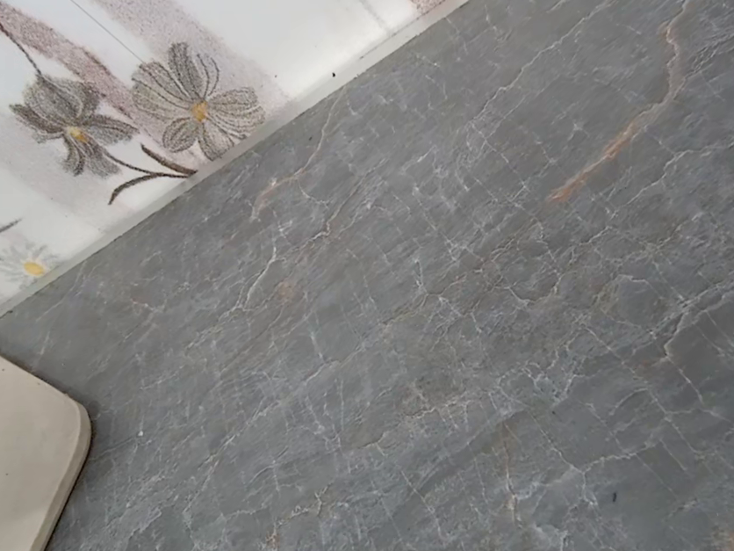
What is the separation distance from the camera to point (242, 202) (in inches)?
18.30

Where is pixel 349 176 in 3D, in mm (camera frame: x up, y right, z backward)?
(63, -9, -401)

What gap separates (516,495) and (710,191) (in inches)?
5.93

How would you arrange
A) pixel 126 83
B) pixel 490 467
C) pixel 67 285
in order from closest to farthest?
pixel 490 467
pixel 126 83
pixel 67 285

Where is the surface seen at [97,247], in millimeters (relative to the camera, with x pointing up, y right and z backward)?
(27, -263, -612)

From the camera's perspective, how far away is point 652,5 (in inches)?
12.10

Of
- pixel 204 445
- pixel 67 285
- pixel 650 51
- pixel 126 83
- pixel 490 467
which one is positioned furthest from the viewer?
pixel 67 285

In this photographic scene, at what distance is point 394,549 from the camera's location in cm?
27.5

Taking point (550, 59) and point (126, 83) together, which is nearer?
point (550, 59)

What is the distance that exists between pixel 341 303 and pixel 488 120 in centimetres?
13.4

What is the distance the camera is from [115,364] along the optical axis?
0.481 metres

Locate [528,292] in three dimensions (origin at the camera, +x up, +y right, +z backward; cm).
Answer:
(-0.7, 8.0, -28.7)

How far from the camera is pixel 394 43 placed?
0.456 meters

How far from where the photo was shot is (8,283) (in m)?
0.688

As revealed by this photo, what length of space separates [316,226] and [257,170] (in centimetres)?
10.1

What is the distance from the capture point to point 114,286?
1.749ft

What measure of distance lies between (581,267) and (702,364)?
6.8cm

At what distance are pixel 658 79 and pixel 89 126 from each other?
45.5cm

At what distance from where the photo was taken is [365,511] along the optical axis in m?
0.292

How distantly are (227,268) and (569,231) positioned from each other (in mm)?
253

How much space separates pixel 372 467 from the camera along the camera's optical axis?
0.980 feet

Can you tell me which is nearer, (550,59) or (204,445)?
(550,59)

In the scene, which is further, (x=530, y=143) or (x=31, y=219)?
(x=31, y=219)
